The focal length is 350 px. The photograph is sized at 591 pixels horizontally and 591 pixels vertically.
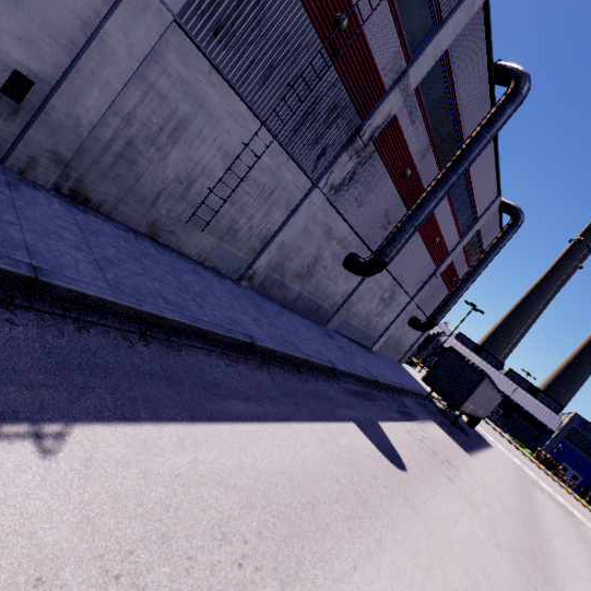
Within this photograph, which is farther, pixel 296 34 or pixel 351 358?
pixel 351 358

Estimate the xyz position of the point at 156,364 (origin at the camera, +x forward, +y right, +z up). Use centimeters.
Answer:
(570, -221, -108)

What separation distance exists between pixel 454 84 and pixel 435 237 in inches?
391

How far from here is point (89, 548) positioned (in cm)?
290

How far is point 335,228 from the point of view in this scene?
1602 cm

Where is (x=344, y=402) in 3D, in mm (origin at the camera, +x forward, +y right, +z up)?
(11109, 1557, -3316)

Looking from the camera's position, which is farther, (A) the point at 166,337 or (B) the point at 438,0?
(B) the point at 438,0

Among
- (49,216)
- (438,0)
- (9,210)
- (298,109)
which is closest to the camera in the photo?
(9,210)

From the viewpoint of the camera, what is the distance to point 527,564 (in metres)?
10.1

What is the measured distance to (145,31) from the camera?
748cm

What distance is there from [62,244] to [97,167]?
3446 mm

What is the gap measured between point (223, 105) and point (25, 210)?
19.0 ft

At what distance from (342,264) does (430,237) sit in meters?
8.24

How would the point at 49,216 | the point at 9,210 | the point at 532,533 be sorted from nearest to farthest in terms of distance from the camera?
the point at 9,210
the point at 49,216
the point at 532,533

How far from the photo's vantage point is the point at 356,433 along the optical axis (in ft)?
31.1

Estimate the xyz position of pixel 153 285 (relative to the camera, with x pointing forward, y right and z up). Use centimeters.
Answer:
(760, -305, 23)

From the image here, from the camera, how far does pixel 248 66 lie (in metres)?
9.41

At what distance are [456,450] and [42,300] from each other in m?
18.2

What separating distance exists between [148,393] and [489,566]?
337 inches

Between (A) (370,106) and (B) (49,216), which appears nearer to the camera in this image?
(B) (49,216)

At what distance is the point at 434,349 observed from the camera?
76.9 meters

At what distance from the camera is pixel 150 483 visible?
378 centimetres

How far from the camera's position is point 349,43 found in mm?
10496
